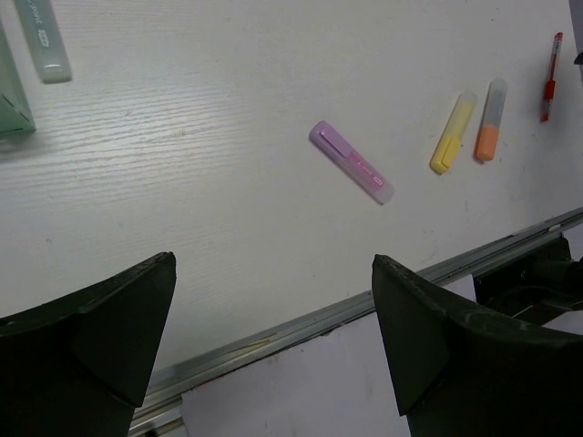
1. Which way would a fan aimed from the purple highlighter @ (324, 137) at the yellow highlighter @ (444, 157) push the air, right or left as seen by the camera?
right
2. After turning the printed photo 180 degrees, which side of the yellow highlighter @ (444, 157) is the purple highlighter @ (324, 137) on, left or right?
right
